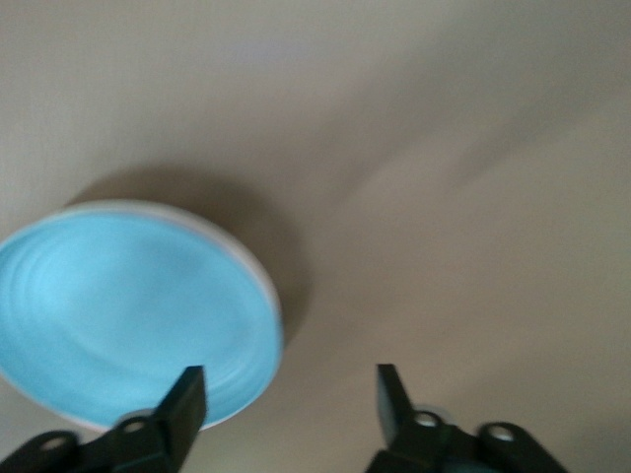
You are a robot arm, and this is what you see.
Prompt: Forward gap along the approach axis between gripper tips and the blue plate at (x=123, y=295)?
Options: 8.4 inches | 4.2 inches
Response: 4.2 inches

Prompt: Does the end effector need a leftward or rightward shift to align with the blue plate?
Options: left | right
Response: left

